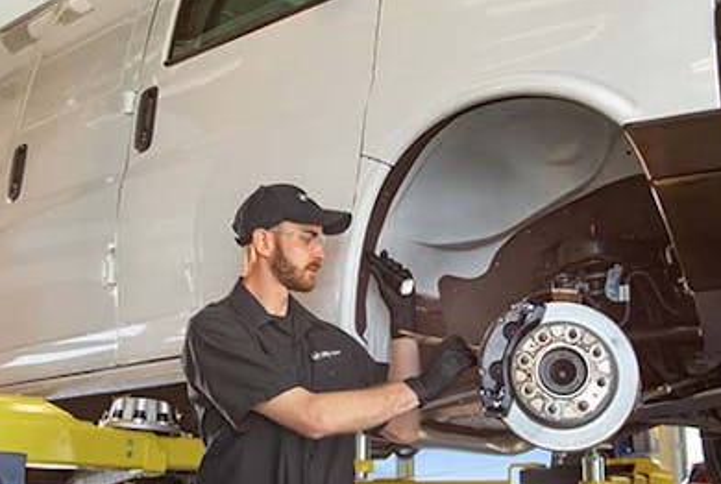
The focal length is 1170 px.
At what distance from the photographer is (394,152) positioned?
2611mm

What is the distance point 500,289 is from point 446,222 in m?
0.22

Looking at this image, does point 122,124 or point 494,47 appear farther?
point 122,124

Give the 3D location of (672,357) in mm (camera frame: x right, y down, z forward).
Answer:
(669, 248, 2539)

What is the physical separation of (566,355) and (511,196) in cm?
65

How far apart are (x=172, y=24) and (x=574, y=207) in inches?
58.1

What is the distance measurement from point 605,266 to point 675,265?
15 cm

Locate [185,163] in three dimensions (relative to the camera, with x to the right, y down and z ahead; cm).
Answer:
(-48, -21, 318)

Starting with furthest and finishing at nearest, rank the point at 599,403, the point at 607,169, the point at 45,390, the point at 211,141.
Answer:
1. the point at 45,390
2. the point at 211,141
3. the point at 607,169
4. the point at 599,403

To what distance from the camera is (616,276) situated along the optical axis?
2458 millimetres

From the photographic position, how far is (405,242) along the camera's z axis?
111 inches

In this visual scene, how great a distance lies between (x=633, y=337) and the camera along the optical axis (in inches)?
96.2

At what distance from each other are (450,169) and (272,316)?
54 cm

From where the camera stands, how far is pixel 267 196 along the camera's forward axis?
8.70 ft

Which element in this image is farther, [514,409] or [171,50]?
[171,50]

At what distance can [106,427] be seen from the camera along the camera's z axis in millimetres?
3102

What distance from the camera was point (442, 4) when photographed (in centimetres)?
259

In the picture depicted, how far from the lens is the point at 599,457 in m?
3.83

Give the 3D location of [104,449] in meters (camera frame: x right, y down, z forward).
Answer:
(-0.66, 0.54, 3.05)

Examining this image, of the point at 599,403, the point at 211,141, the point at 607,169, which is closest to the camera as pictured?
the point at 599,403

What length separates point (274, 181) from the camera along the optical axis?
113 inches

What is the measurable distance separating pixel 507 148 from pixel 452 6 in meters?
0.37
